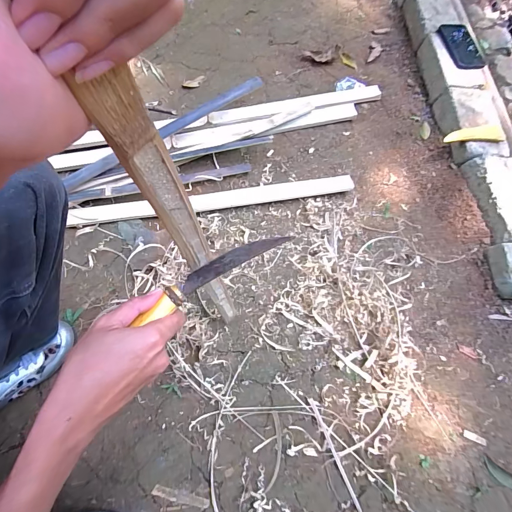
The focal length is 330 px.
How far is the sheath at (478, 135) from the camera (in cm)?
77.7
